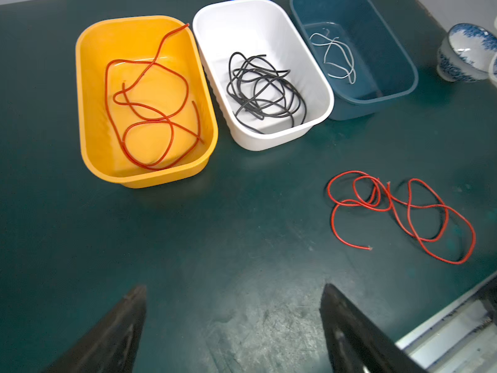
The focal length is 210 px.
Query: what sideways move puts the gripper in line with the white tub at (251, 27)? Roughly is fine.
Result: About 42 mm right, I think.
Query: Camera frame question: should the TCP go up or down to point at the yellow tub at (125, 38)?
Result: The answer is up.
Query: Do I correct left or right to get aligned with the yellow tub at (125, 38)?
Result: Going by the photo, left.
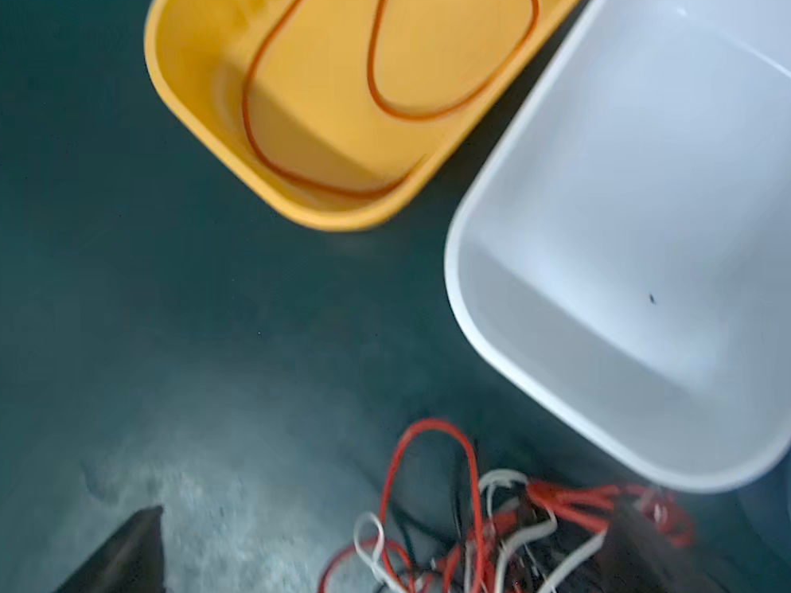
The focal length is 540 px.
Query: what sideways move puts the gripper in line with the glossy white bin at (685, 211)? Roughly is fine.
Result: About 171 mm right, I think.
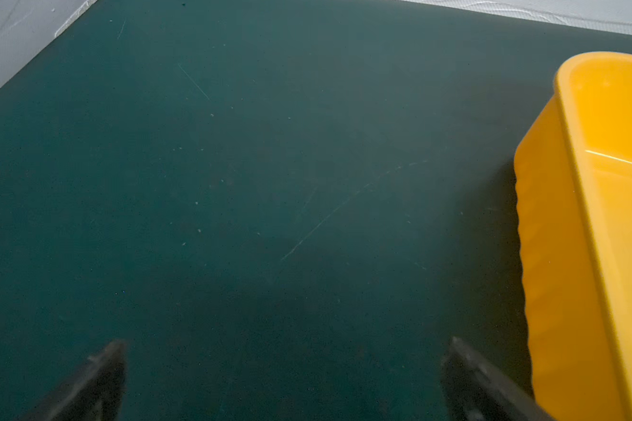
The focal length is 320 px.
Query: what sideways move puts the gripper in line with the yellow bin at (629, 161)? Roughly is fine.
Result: About 240 mm right, I think.
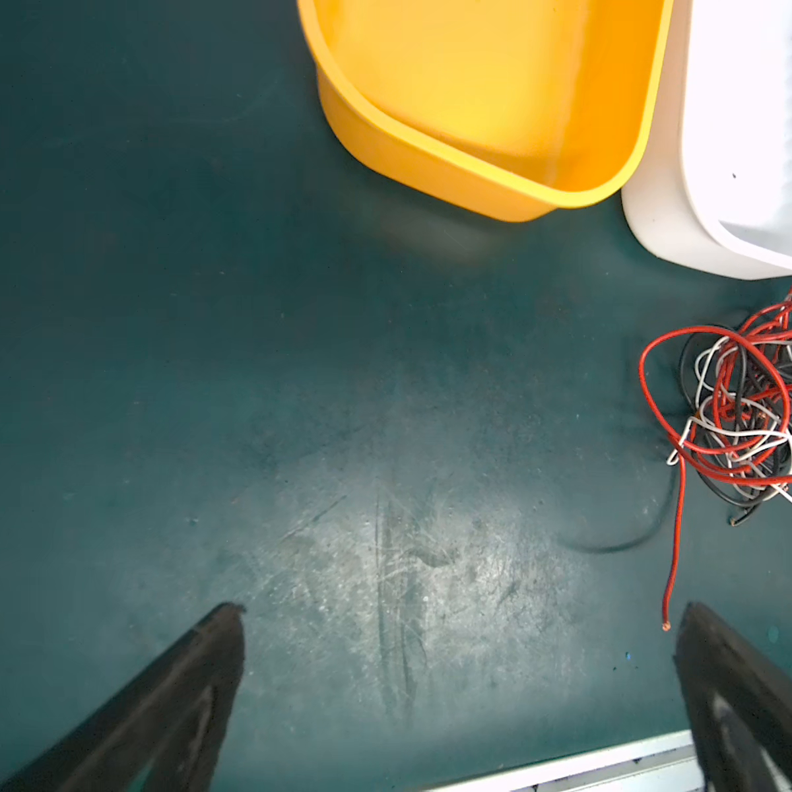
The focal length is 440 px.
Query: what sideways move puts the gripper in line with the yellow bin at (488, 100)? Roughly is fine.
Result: About 22 mm right, I think.
